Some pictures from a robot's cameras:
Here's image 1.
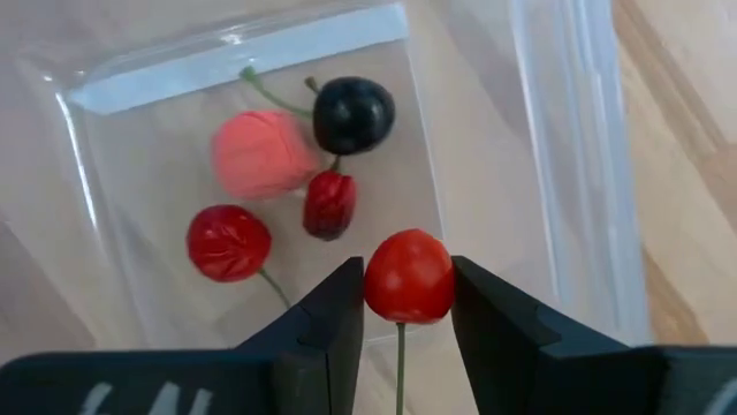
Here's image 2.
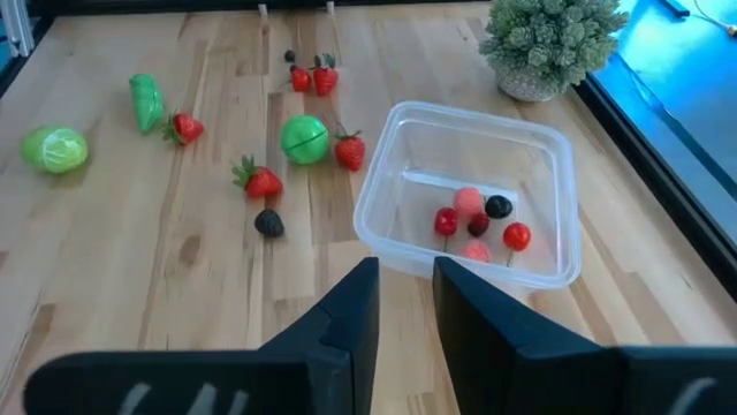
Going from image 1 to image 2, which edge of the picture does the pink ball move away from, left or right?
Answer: left
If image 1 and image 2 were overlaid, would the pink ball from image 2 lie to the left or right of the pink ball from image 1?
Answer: right
